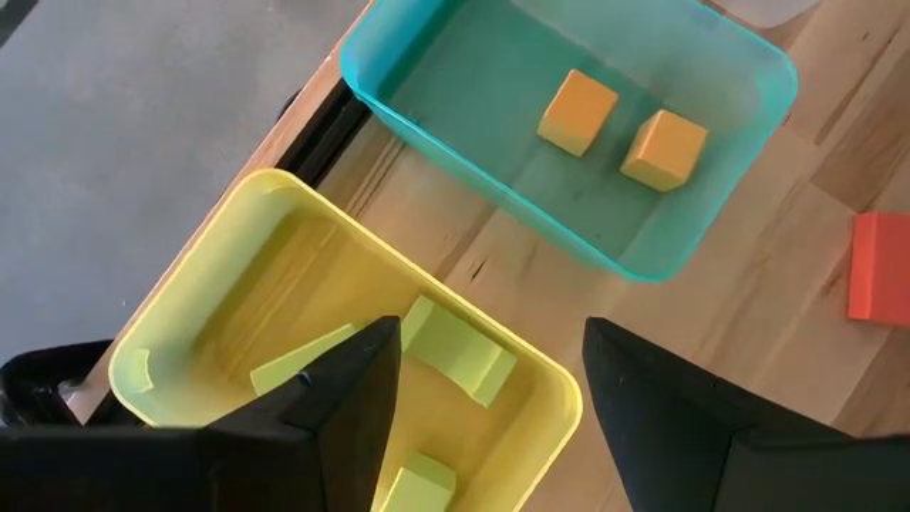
**Question:** Tool frame: the teal bin seen at <711, 185>'s up/down offset from the tool axis, in millimetres? Positive means up.
**Answer:** 13

**Question:** What lateral offset separates the yellow bin seen at <199, 307> from the gripper's fingertips, in millimetres? Count right as positive.
**Answer:** -147

**Question:** find the forward offset of the teal bin seen at <711, 185> from the fingertips along the tool axis
Use millimetres.
**Answer:** 129

